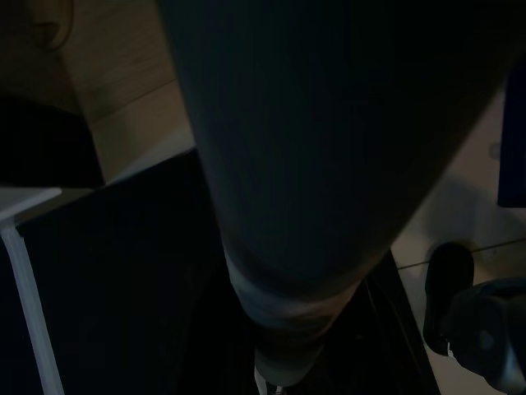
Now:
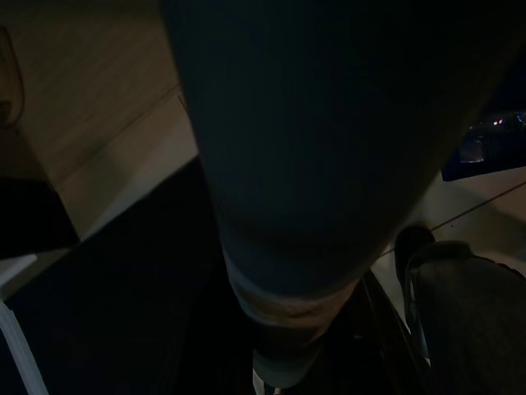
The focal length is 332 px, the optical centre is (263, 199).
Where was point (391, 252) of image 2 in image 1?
[424, 264]
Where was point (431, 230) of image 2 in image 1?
[472, 252]
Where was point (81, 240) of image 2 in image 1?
[106, 184]
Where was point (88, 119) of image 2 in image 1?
[136, 61]
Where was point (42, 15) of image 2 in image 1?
out of view
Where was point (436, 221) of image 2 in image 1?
[479, 244]
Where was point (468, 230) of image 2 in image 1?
[510, 259]
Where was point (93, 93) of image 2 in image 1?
[147, 34]
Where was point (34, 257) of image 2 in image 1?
[59, 191]
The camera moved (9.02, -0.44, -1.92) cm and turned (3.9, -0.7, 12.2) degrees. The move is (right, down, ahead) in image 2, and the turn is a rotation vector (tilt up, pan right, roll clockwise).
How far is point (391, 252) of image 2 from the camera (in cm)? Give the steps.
Match in image 1: (424, 264)
Lens distortion: small
Corrected for the turn = (424, 264) rotated by (-3.9, 0.7, -12.2) degrees = (444, 251)
Shift in x = 444 - 391 = 53 px
Pixels from centre = 444 - 263 = 181 px
Depth = (focal length × move right - pixels from centre × move ahead) / shift = (332 × 9.02 - 181 × (-1.92)) / 53 = (2994.64 - (-347.52)) / 53 = 3342.16 / 53 = 63.1 cm
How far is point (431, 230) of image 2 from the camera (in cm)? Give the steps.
Match in image 1: (472, 252)
Lens distortion: small
Corrected for the turn = (472, 252) rotated by (-3.9, 0.7, -12.2) degrees = (489, 229)
Shift in x = 489 - 431 = 58 px
Pixels from centre = 489 - 263 = 226 px
Depth = (focal length × move right - pixels from centre × move ahead) / shift = (332 × 9.02 - 226 × (-1.92)) / 58 = (2994.64 - (-433.92)) / 58 = 3428.56 / 58 = 59.1 cm
